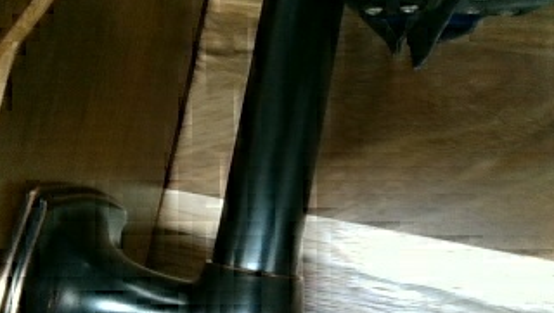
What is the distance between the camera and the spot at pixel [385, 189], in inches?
Depth: 7.7 inches.
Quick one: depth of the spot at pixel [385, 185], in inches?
Roughly 7.7 inches from the viewpoint.
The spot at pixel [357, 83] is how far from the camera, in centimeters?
Its depth is about 20.2 centimeters.
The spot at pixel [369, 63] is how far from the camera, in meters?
The spot at pixel [369, 63] sits about 0.202 meters away.
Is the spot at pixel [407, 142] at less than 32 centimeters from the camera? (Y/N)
Y
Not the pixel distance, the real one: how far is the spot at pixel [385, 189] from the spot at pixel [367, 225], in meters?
Roughly 0.015 meters.
